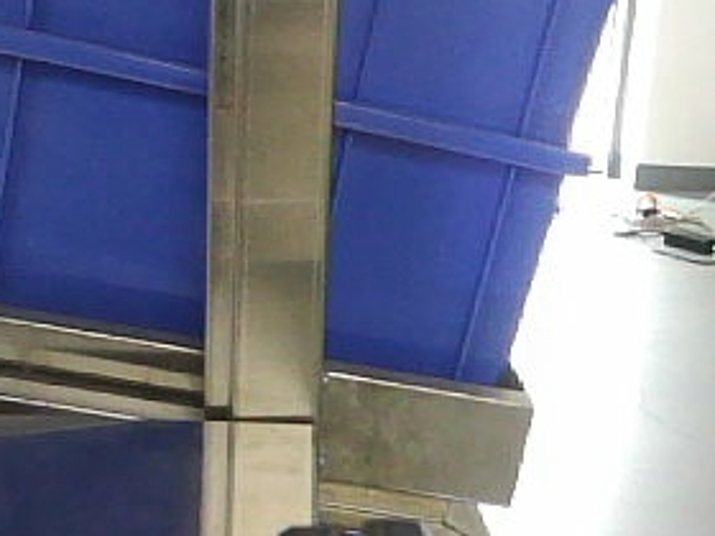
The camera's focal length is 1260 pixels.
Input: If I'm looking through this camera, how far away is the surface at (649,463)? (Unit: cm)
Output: 282 cm
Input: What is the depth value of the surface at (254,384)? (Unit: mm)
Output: 675 mm
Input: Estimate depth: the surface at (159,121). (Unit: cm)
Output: 73 cm
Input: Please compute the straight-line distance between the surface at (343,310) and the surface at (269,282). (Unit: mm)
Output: 115 mm
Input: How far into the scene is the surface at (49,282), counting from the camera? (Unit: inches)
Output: 30 in
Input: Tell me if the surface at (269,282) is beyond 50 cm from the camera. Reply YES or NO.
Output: YES
